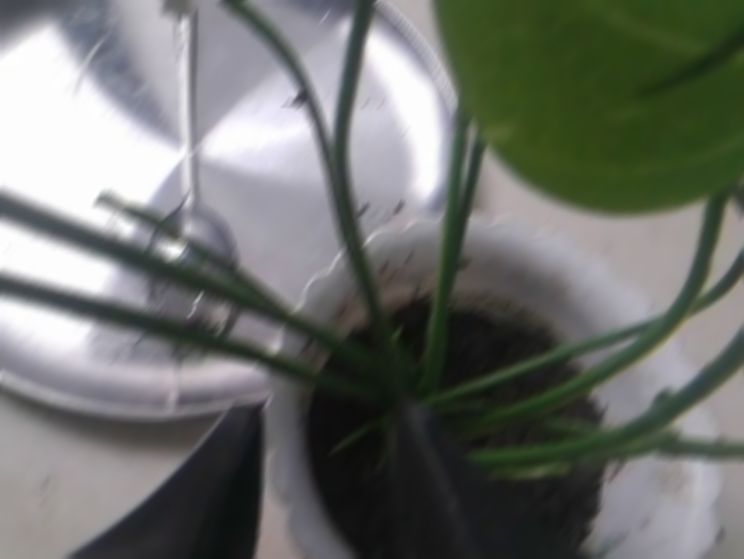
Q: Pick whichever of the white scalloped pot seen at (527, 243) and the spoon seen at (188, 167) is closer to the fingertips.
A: white scalloped pot
